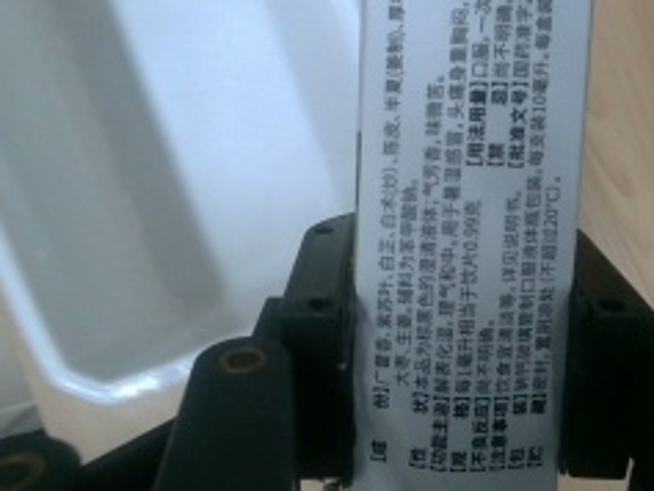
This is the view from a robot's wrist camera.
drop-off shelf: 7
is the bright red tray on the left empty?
the tray on the left is white, not red, and the part in view looks empty.
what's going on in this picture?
a gripper is holding a box covered in chinese text, with a tray and a wood-look surface behind it.
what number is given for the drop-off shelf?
the drop-off shelf is number 7.
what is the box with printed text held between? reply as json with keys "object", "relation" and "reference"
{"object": "printed box", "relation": "between", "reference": "gripper jaws"}
Which is closer to the camera if you compare the spot at (420,266) and the spot at (92,133)? Reply in plain English.
The spot at (420,266) is in front.
